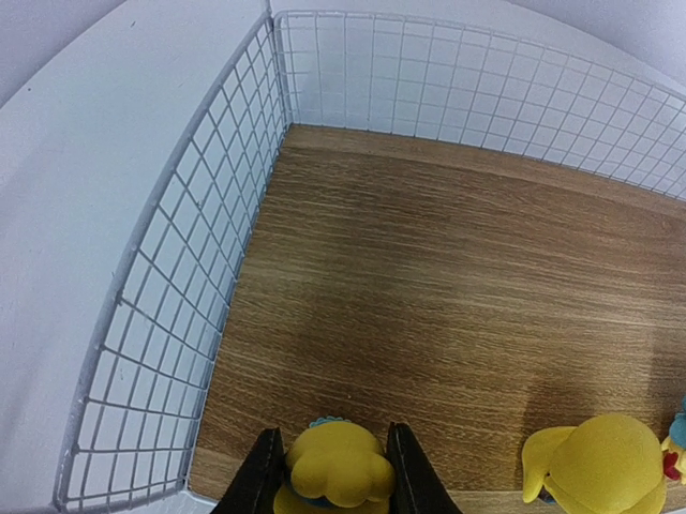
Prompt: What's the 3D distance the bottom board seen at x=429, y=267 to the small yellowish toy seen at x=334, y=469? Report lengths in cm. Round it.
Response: 10 cm

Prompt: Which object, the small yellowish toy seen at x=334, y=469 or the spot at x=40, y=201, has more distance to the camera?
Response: The spot at x=40, y=201

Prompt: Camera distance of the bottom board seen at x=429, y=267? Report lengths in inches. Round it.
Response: 6 in

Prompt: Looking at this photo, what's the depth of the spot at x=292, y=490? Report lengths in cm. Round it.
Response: 8 cm

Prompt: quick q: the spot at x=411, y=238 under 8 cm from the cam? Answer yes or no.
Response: No

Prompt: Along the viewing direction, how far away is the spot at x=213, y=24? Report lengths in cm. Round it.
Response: 29 cm

